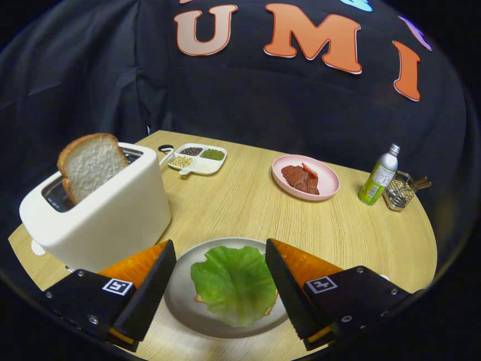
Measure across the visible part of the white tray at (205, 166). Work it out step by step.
True span ~ 16.3 cm
Edges: (170, 157), (223, 162)
Span in the image = sqrt((223 - 170)**2 + (162 - 157)**2) = 53 px
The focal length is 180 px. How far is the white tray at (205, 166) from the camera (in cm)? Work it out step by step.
Depth = focal length * true span / span in the image = 180 * 16.3 / 53 = 55.4 cm
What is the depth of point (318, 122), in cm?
60.9
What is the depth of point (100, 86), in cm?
63.3
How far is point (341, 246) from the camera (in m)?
0.28
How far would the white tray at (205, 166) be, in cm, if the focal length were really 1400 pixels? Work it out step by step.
Depth = focal length * true span / span in the image = 1400 * 16.3 / 53 = 430.6 cm
